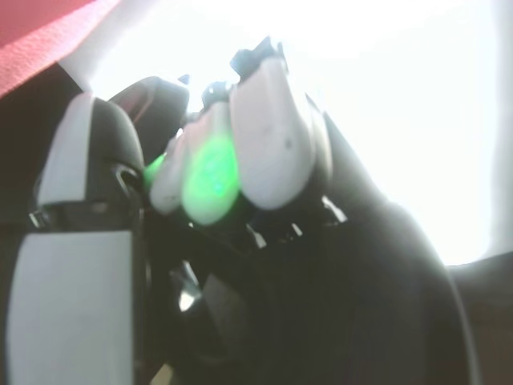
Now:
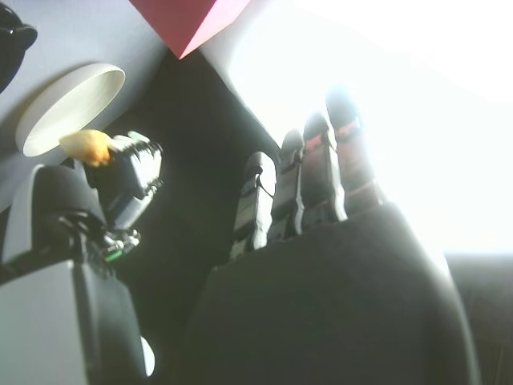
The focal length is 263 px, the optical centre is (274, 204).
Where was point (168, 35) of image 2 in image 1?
out of view
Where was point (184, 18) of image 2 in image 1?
out of view
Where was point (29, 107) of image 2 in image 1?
out of view
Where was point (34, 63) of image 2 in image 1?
out of view
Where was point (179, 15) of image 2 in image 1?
out of view
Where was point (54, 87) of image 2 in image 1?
out of view
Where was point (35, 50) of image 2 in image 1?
out of view
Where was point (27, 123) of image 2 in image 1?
out of view
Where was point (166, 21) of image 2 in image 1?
out of view
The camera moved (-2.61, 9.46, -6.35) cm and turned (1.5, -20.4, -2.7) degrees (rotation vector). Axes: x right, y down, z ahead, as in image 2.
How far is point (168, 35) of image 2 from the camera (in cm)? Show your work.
In image 1: out of view, so can't triangulate
Estimated depth ≈ 24.6 cm
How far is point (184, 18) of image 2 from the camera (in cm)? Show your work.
In image 1: out of view, so can't triangulate
Estimated depth ≈ 22.4 cm
